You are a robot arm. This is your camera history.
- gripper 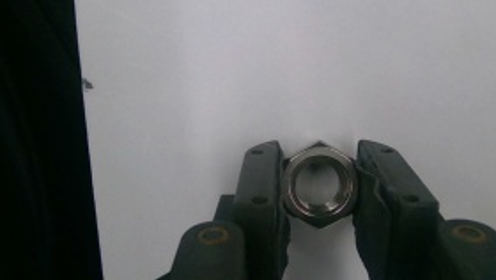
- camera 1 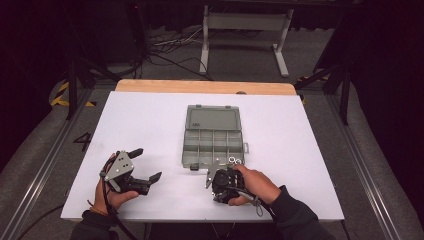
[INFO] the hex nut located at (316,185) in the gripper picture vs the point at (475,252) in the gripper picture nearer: The point at (475,252) in the gripper picture.
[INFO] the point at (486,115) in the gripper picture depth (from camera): 10.4 cm.
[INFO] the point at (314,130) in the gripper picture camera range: 11.0 cm.
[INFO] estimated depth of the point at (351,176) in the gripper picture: 8.5 cm.
